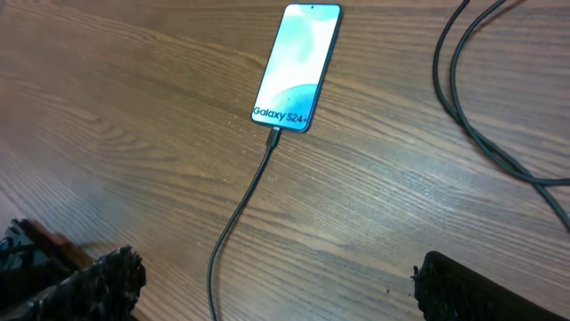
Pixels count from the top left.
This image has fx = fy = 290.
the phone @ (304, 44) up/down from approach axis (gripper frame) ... 53 mm up.
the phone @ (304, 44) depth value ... 343 mm.
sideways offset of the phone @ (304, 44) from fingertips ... 24 mm right.
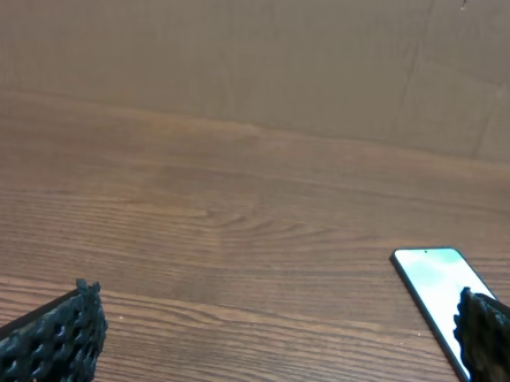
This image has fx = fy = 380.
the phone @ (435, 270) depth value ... 356 mm.
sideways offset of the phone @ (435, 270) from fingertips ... 145 mm right.
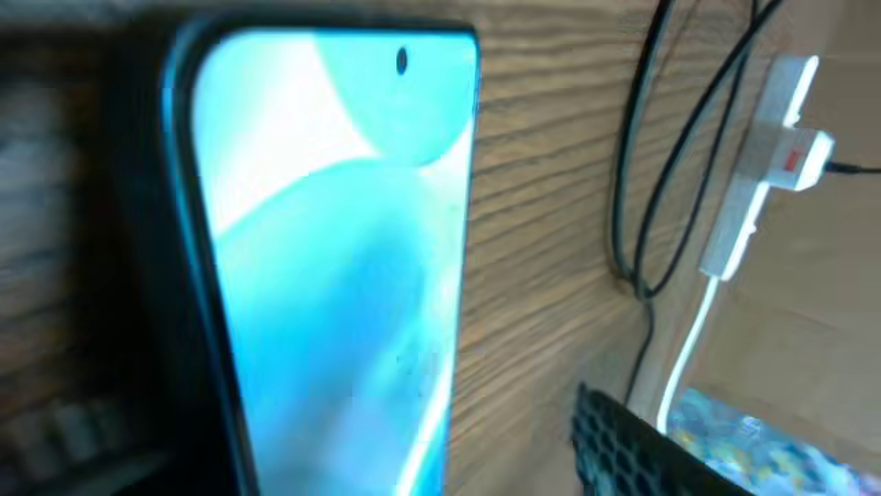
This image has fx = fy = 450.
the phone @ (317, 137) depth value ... 62 mm.
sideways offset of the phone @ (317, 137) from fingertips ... 16 mm left.
